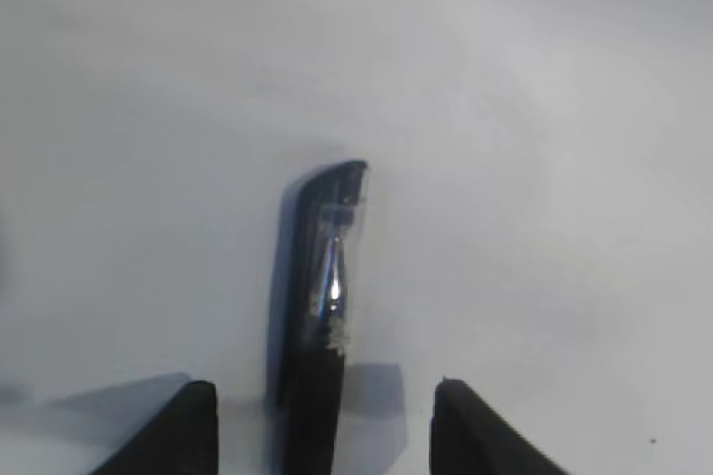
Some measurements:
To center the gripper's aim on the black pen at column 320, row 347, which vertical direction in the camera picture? Up
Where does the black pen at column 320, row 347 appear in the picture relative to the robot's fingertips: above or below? Above
